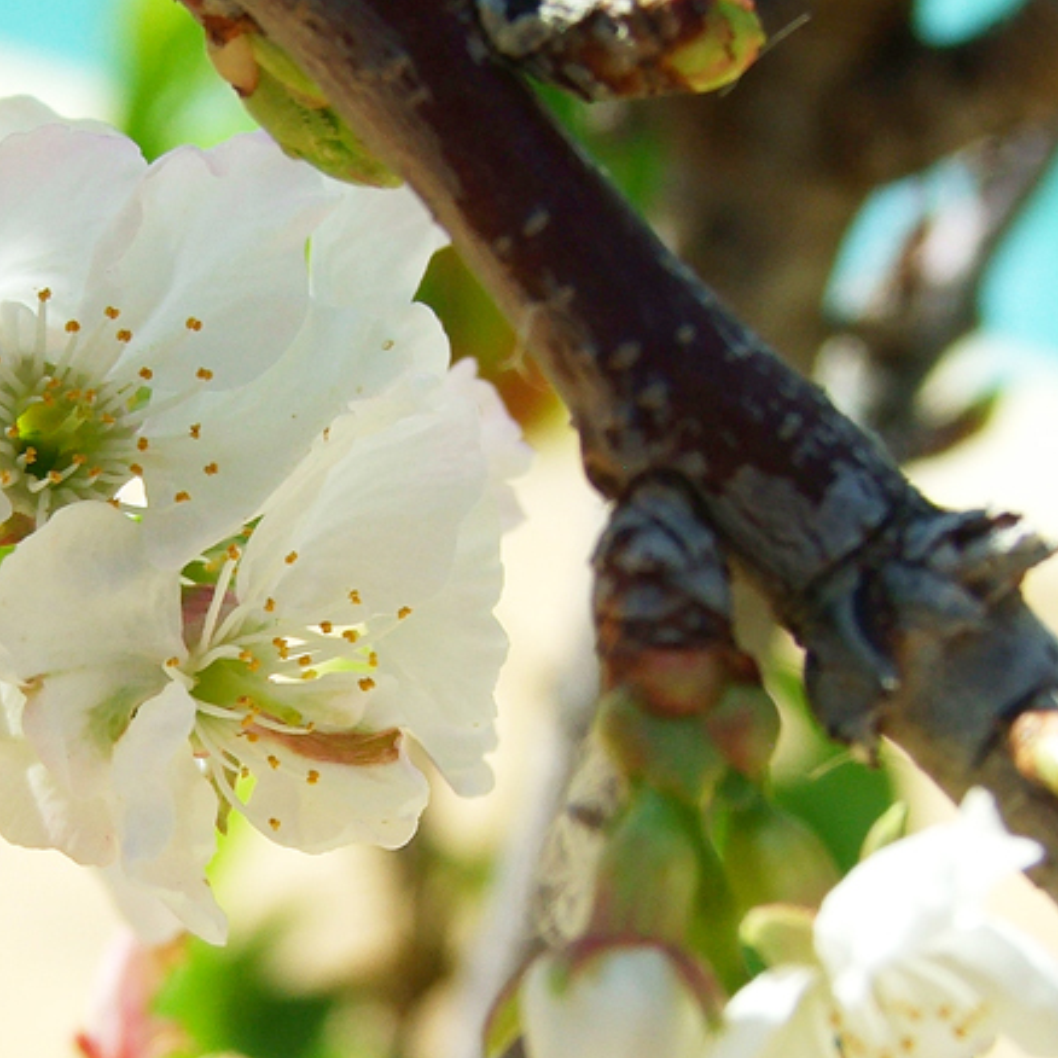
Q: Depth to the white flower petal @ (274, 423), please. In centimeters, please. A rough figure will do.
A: 13 centimeters
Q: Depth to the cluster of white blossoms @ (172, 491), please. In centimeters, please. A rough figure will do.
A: 14 centimeters
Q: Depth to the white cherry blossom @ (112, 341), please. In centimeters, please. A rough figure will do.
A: 14 centimeters
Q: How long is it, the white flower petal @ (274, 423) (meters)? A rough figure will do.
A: 0.02 meters
